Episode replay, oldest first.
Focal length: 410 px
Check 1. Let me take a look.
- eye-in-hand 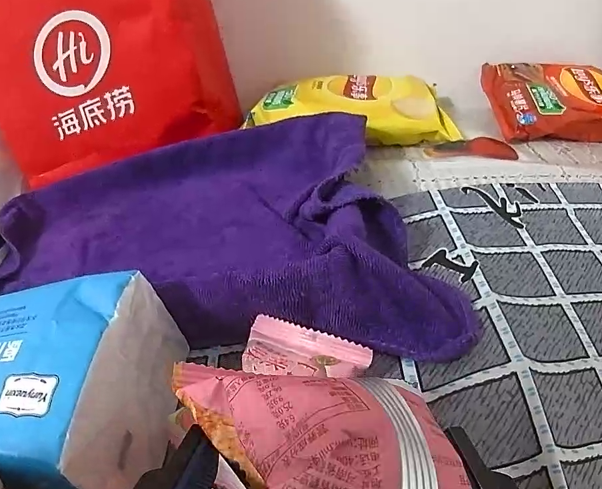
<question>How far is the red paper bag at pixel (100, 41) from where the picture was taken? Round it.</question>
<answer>30 cm</answer>
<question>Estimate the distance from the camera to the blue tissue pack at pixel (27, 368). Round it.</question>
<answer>11 cm</answer>
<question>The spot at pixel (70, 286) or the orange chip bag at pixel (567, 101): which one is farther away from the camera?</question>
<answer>the orange chip bag at pixel (567, 101)</answer>
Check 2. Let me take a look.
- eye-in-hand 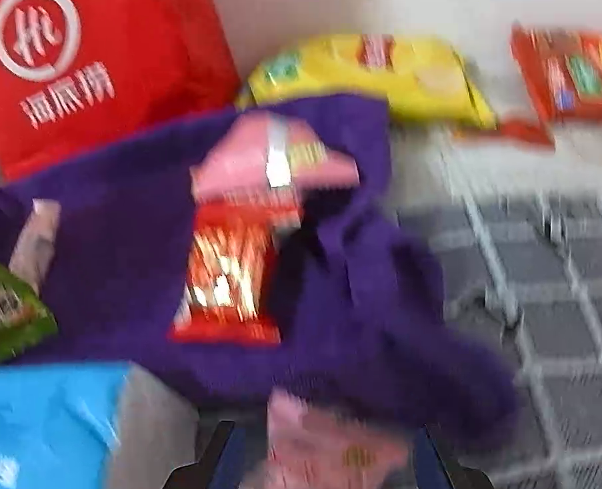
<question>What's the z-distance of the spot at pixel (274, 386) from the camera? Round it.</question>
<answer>14 cm</answer>
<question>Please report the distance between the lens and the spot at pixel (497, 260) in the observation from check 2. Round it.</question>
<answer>18 cm</answer>
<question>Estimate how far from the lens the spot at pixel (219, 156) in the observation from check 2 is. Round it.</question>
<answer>21 cm</answer>
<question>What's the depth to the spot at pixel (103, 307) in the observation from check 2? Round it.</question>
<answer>22 cm</answer>
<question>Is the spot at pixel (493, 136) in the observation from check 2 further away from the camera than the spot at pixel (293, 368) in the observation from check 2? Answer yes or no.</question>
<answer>yes</answer>
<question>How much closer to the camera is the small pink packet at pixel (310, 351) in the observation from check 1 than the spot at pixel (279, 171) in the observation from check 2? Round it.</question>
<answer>3 cm</answer>
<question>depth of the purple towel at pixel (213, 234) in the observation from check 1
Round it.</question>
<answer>26 cm</answer>
